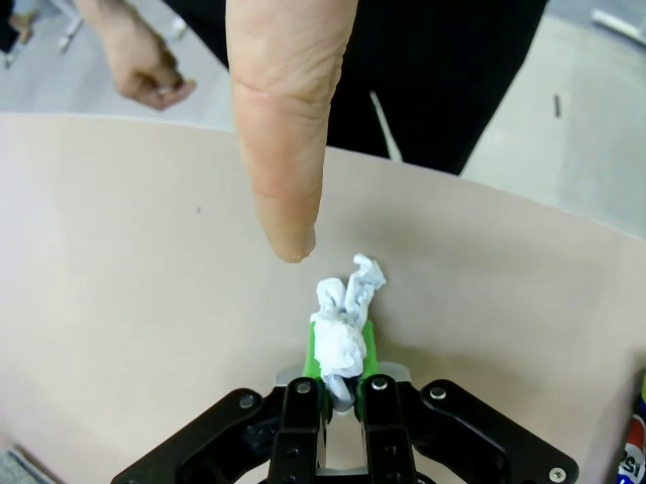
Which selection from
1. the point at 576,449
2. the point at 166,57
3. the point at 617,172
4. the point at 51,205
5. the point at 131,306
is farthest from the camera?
the point at 617,172

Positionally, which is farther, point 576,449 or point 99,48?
point 99,48

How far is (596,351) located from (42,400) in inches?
13.54

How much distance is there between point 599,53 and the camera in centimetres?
96.0

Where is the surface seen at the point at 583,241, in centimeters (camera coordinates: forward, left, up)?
(14.1, -12.2, 0.5)

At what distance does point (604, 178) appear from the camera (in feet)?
3.016

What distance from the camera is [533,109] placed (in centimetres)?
100.3

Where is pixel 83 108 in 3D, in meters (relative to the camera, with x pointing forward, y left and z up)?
(1.497, 1.201, 0.724)

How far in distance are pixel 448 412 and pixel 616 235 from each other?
0.127m

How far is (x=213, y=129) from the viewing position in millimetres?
189

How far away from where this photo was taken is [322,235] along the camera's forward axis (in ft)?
0.553

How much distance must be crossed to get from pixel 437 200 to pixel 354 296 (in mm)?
57

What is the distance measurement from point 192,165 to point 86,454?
20.3 cm

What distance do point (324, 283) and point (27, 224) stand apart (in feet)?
0.789

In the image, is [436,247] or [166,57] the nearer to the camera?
[436,247]

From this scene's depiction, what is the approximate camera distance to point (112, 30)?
0.266 meters

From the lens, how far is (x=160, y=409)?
17.6 centimetres

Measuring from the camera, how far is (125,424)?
18.1 centimetres

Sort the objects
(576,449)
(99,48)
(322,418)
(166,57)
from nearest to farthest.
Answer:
(322,418) → (576,449) → (166,57) → (99,48)

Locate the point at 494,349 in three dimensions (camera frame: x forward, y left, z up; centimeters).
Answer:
(14.5, -7.5, -4.3)

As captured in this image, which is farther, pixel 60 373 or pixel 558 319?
pixel 60 373

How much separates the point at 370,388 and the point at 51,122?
0.304m

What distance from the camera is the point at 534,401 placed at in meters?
0.137
